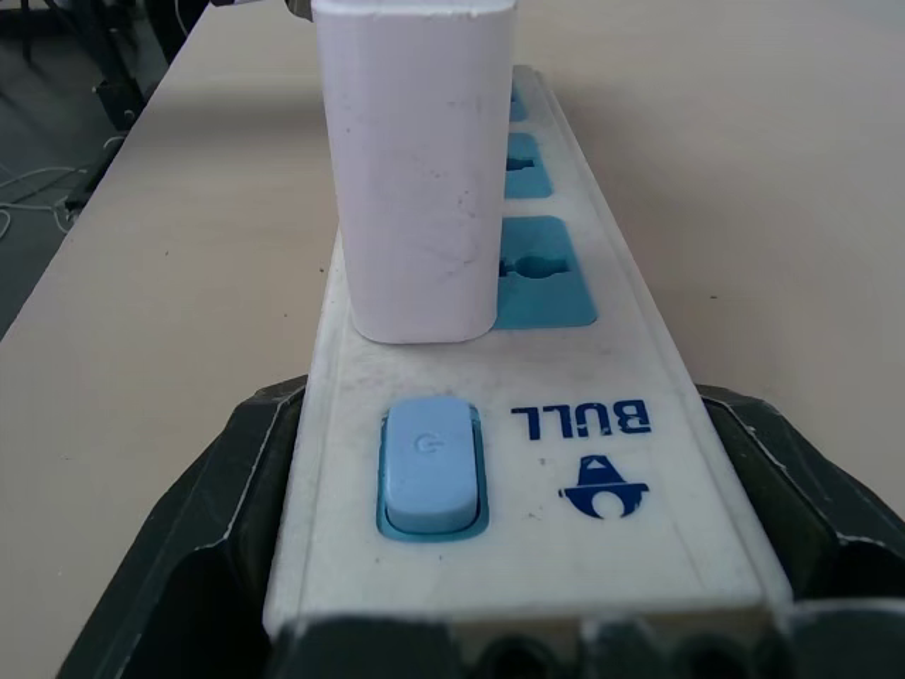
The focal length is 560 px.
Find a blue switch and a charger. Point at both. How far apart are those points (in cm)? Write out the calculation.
Blue switch: at (431, 464), depth ≈ 6.6 cm
Charger: at (417, 170), depth ≈ 6.8 cm
Gap across the image ≈ 3.5 cm
Depth gap = 6.8 - 6.6 = 0.2 cm
Total distance = √(gap across the image² + depth gap²) = √(3.5² + 0.2²) = 3.5 cm
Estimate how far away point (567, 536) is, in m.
0.06
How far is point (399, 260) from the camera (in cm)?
7.5
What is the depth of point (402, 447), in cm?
6.7
